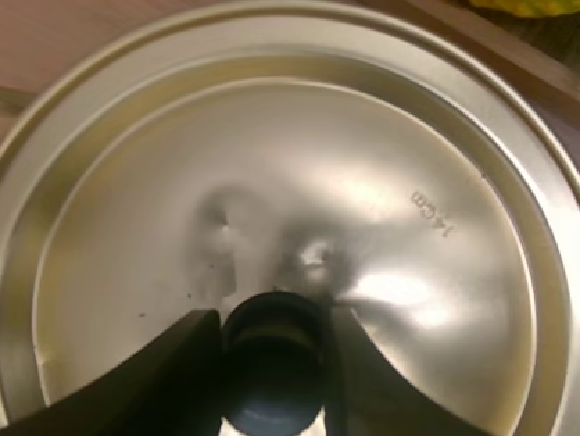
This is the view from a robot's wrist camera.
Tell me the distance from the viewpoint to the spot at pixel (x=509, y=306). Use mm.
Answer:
139 mm
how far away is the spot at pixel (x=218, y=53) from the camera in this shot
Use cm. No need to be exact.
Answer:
13 cm
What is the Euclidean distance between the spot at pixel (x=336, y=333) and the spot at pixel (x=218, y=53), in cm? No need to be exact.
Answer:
7 cm
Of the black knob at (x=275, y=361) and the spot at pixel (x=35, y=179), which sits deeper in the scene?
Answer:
the spot at pixel (x=35, y=179)
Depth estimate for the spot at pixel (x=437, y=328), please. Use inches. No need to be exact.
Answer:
6 in
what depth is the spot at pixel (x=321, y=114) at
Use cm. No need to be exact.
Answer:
14 cm
